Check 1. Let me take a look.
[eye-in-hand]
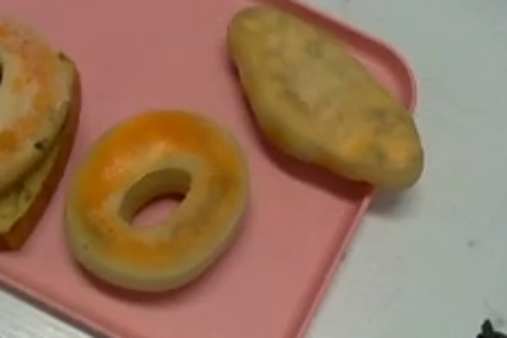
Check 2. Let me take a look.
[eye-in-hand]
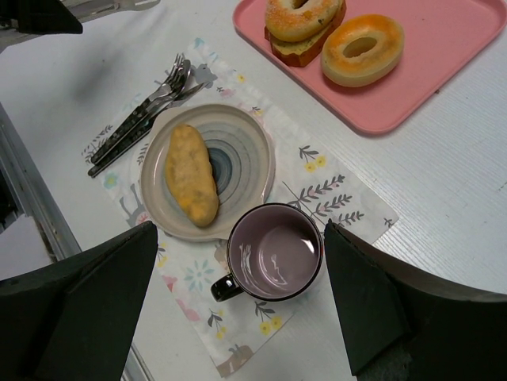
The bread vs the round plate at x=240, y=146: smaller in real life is the bread.
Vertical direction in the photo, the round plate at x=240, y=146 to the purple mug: down.
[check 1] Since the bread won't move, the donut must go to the right in the image to meet it.
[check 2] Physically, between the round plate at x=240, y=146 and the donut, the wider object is the round plate.
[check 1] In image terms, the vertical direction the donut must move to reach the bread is up.
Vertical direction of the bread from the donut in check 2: down
